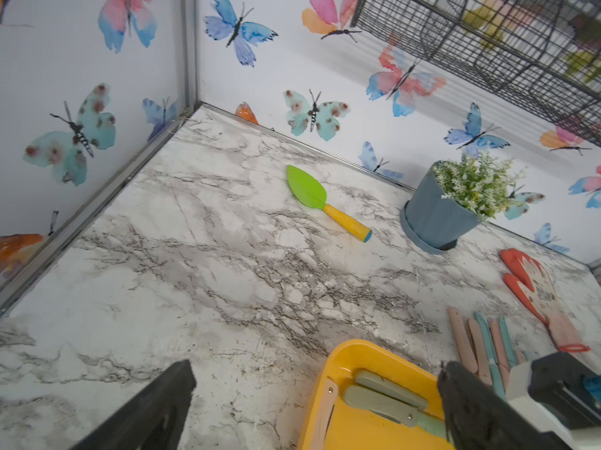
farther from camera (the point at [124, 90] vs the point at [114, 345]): the point at [124, 90]
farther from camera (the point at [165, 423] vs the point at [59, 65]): the point at [59, 65]
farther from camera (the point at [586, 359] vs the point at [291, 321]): the point at [586, 359]
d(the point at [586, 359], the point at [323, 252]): 22 in
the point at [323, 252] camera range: 17 in
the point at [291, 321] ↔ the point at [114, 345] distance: 8 in
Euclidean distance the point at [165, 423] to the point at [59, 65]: 16 in
